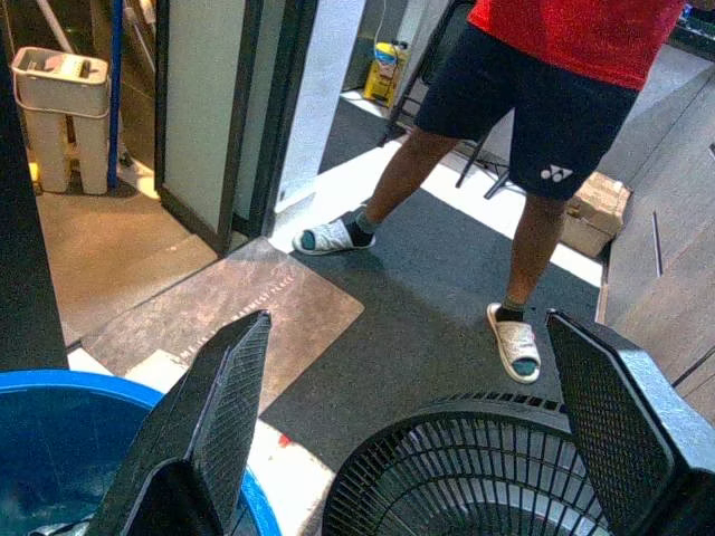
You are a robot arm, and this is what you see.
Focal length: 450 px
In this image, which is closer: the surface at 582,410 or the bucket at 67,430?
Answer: the surface at 582,410
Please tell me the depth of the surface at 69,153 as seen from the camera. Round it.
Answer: 122 cm
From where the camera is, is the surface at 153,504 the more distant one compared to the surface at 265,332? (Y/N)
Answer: N
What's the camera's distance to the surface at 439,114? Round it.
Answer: 101 cm
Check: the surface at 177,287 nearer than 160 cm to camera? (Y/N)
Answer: Y
